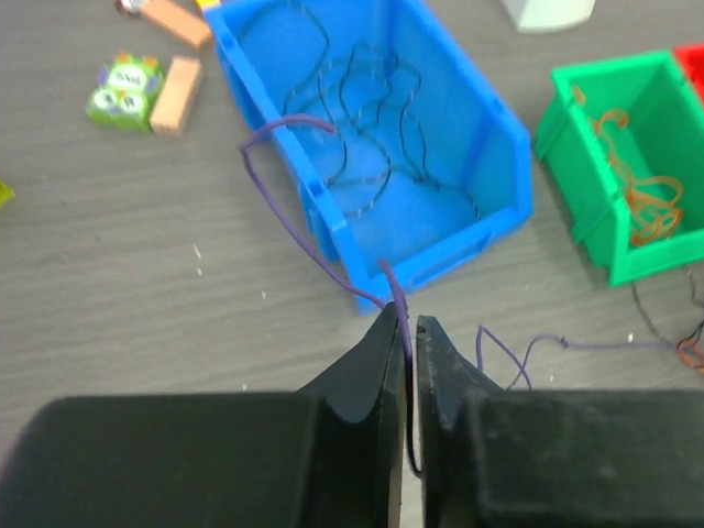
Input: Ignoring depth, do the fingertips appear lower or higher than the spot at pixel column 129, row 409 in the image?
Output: higher
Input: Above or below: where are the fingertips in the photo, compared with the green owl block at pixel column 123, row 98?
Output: below
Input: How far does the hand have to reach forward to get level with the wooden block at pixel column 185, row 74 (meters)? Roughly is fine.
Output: approximately 0.33 meters
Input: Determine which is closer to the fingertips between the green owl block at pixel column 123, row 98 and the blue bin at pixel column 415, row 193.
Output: the blue bin
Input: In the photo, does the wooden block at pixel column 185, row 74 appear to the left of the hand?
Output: yes
